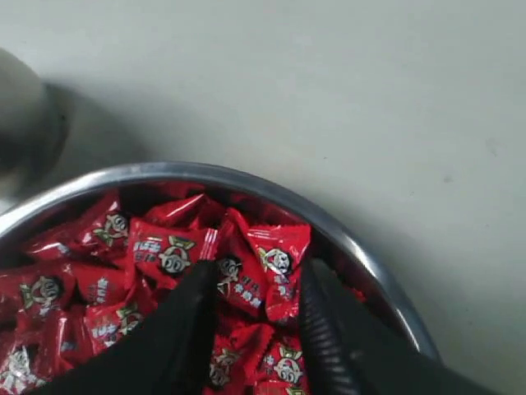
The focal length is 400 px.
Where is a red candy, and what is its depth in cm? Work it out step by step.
Position in the image: (163, 253)
Edges: (166, 286), (174, 229)
Size in pixels = sqrt((174 - 166)^2 + (286 - 229)^2) = 58 px
Real size ≈ 2.4 cm
Distance from the camera = focal length * real size / size in pixels = 400 * 2.4 / 58 = 16.6 cm
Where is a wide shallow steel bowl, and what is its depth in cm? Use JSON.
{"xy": [255, 195], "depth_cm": 17.2}
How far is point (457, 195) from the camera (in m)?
0.20
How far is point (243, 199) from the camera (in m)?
0.18
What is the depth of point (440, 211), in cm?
20.3
